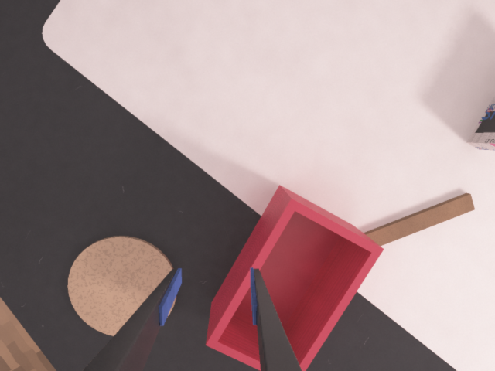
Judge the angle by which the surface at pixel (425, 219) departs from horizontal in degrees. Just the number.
0
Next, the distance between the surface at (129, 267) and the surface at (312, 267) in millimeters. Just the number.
170
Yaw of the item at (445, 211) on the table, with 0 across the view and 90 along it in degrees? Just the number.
22
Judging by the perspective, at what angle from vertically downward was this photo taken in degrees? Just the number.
10
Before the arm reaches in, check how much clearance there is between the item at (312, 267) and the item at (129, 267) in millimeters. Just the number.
34
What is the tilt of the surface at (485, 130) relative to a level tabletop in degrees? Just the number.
90
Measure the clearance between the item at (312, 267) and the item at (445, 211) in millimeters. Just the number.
6
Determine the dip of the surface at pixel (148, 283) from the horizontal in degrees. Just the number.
0
